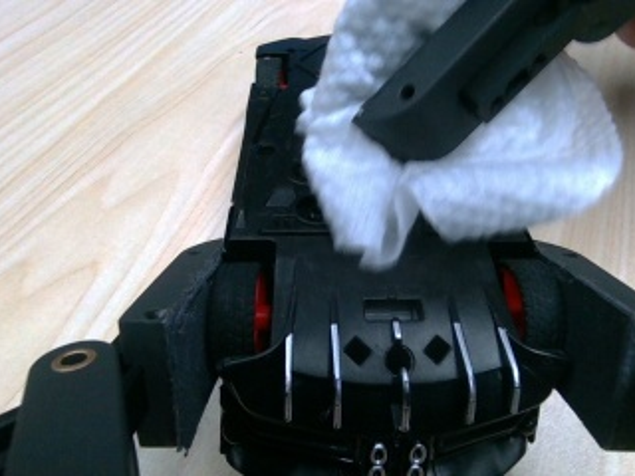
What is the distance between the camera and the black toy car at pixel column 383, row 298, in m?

0.070 meters

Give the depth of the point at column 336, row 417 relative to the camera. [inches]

2.5 inches

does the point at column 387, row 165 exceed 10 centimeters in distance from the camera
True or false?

false

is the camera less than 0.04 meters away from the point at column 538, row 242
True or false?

false

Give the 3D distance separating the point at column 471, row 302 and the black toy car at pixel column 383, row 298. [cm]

1.4 centimeters

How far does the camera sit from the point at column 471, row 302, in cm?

7.0 centimeters

